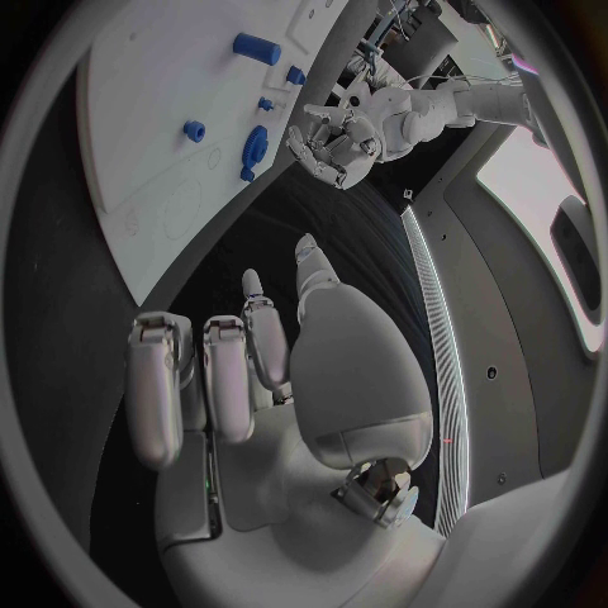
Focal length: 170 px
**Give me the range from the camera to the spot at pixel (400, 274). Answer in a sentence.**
The distance between the lens and the spot at pixel (400, 274) is 1440 mm.

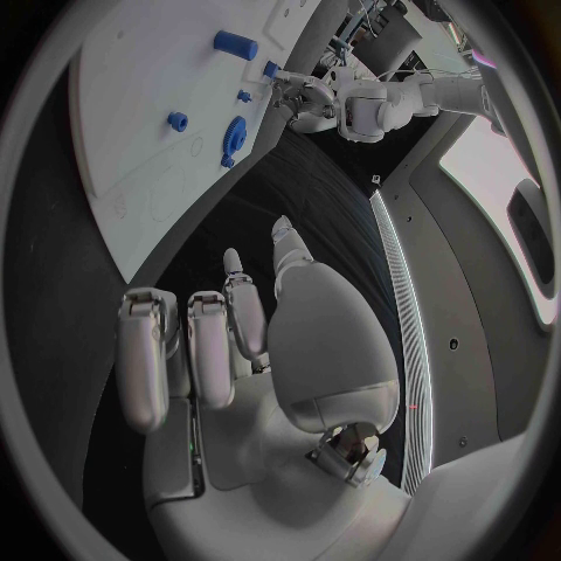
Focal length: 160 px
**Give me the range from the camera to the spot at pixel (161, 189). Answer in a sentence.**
The distance between the lens and the spot at pixel (161, 189) is 139 mm.

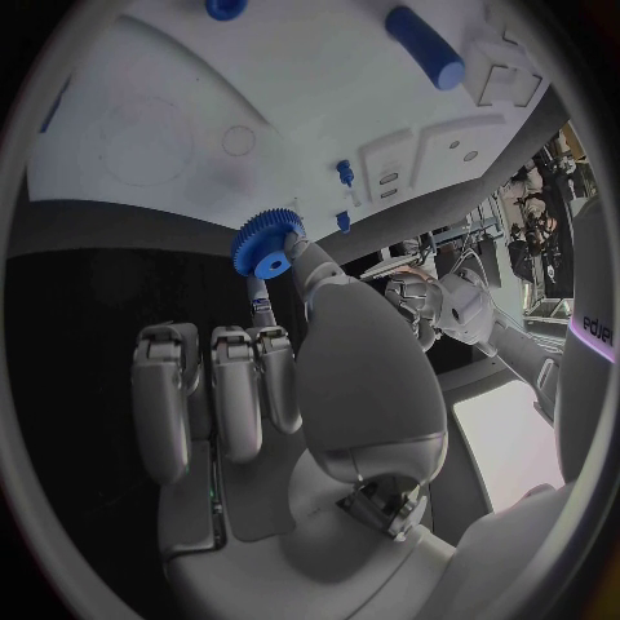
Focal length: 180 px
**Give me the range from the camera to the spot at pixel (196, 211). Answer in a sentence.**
The distance between the lens and the spot at pixel (196, 211) is 138 mm.

